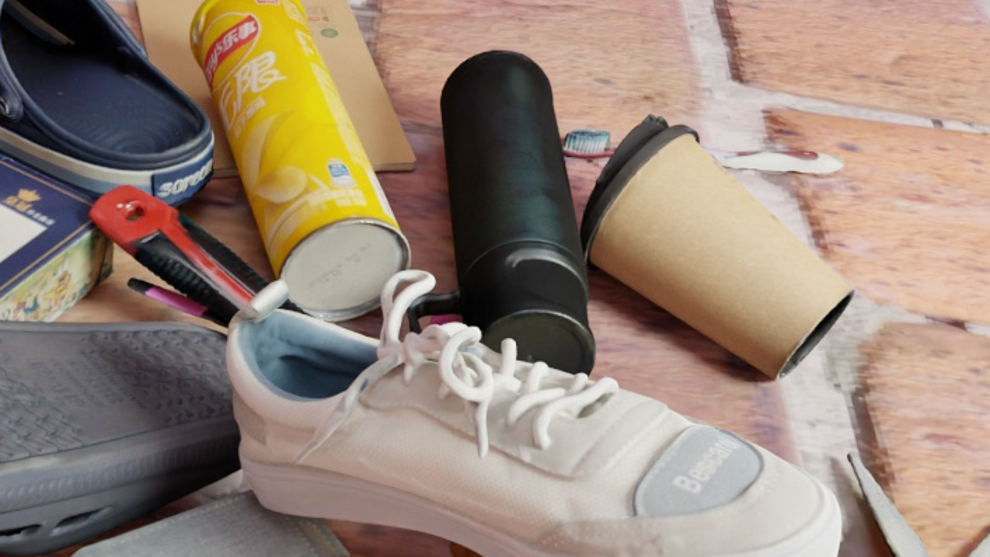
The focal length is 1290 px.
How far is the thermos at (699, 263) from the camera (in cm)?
68.2
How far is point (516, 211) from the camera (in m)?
0.652
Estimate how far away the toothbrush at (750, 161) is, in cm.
81.4
